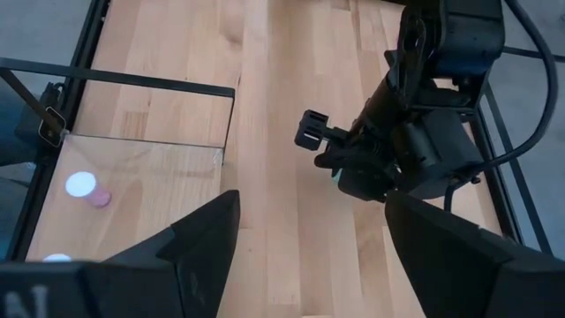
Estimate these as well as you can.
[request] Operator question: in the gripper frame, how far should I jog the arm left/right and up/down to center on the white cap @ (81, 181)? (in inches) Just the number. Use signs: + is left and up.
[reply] (8.4, -2.7)
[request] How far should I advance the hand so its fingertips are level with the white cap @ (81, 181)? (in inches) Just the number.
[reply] 6.4
